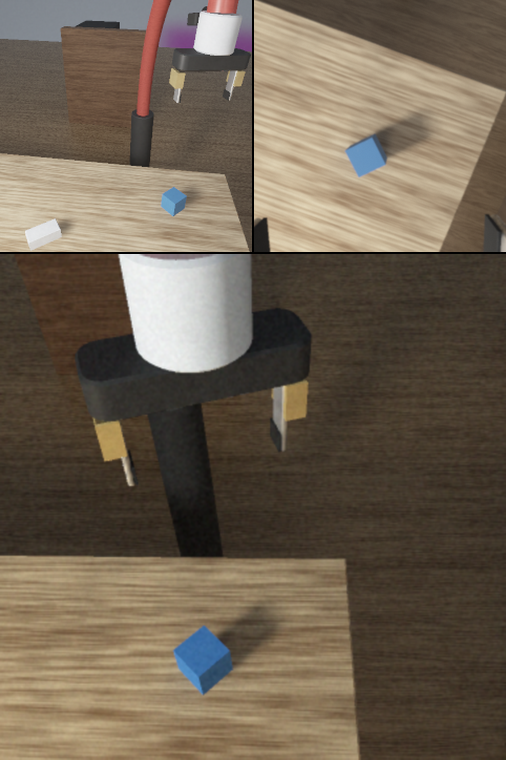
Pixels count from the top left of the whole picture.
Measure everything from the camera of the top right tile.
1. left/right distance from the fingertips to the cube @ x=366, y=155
Left: 0.027 metres.
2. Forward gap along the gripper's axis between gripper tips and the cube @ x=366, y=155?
0.239 metres.
